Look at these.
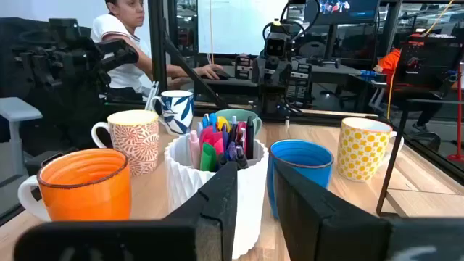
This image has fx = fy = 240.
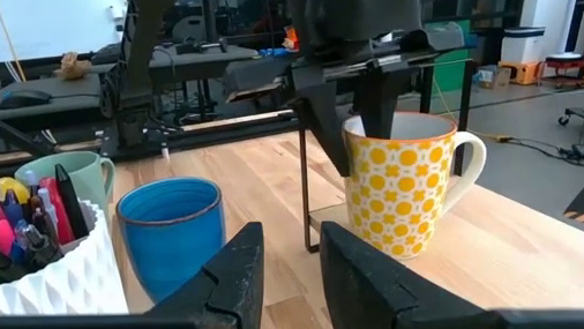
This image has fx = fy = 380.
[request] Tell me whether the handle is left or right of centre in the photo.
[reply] Right
